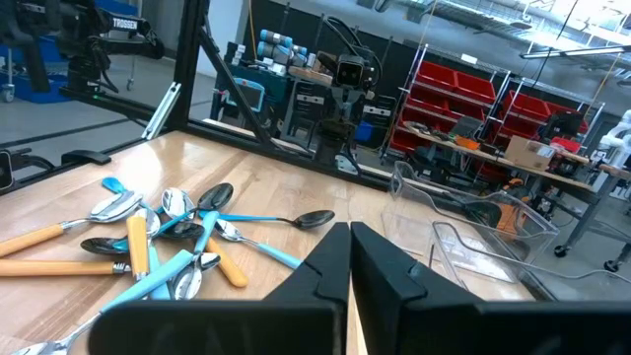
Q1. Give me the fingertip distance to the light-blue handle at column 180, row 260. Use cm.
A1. 25.1 cm.

